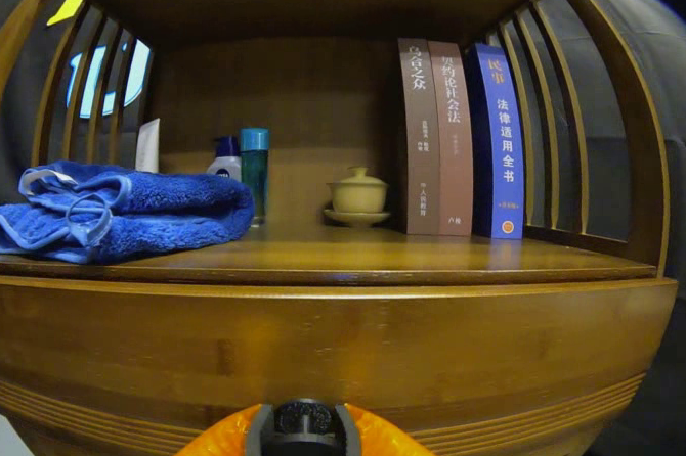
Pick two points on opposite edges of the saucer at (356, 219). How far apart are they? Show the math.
Actual size ≈ 6.9 cm
Edges: (327, 216), (383, 220)
Apparent size = √((383 - 327)² + (220 - 216)²) = 56 px
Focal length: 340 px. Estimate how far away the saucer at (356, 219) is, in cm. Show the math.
Distance from the camera = focal length · actual size / apparent size = 340 · 6.9 / 56 = 41.9 cm
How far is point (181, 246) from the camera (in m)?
0.21
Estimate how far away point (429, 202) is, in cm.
32.3
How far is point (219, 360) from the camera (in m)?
0.14
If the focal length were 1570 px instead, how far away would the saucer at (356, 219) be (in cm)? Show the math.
Distance from the camera = focal length · actual size / apparent size = 1570 · 6.9 / 56 = 193.4 cm
